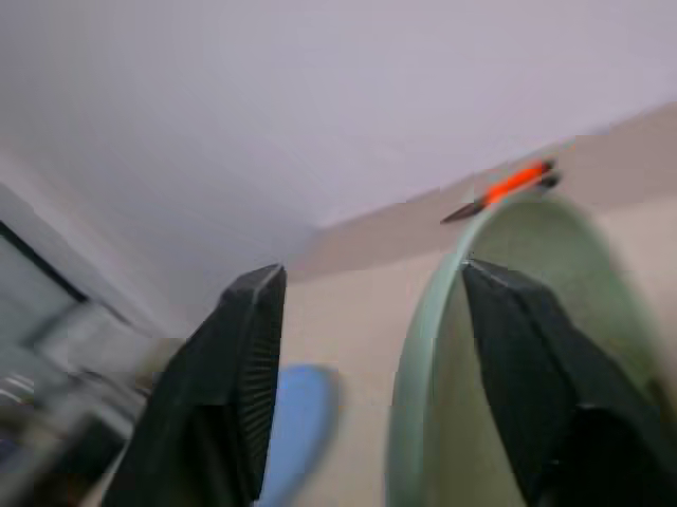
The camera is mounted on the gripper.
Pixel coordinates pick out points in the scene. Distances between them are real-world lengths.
Going straight from the spot at pixel (120,77) to the spot at pixel (239,472) covers 100.0 centimeters.
Given the spot at pixel (280,173) and the spot at pixel (239,472), the farther one from the lens is the spot at pixel (280,173).
Measured from the camera, the spot at pixel (120,77) is 87.2 centimeters away.
In camera coordinates, the spot at pixel (422,434) has a depth of 9.3 centimeters.
Of the spot at pixel (587,269) and the spot at pixel (123,40), the one in front from the camera's view is the spot at pixel (587,269).
The range from the camera to the spot at pixel (603,257) is 18.5 centimeters.
Straight-line distance, the spot at pixel (422,434) to the spot at pixel (280,173): 81.3 centimeters.
